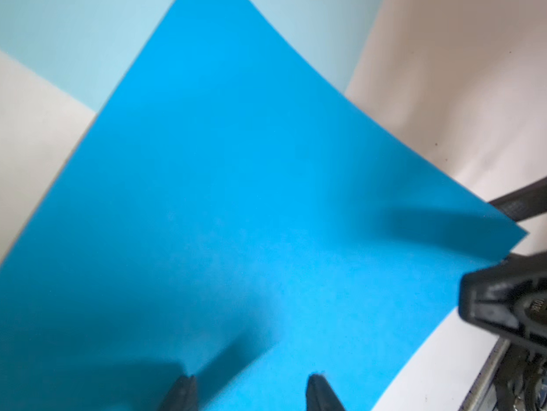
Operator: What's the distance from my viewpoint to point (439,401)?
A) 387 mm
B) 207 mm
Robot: B
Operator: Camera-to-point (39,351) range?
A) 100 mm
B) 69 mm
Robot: B
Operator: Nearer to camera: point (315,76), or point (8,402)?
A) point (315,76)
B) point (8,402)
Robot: B
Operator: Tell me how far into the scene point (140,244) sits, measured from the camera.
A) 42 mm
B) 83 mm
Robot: B
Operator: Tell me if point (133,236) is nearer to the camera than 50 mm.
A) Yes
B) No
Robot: B
